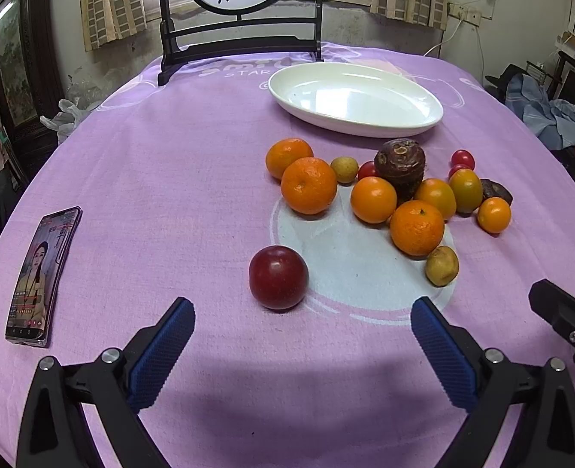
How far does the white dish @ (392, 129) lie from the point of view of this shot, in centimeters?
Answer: about 25.0 centimetres
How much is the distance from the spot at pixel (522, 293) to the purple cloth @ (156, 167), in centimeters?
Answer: about 39.0 centimetres
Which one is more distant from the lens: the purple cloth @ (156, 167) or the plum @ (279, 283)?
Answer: the purple cloth
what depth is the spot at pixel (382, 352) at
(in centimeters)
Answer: about 14.6 centimetres
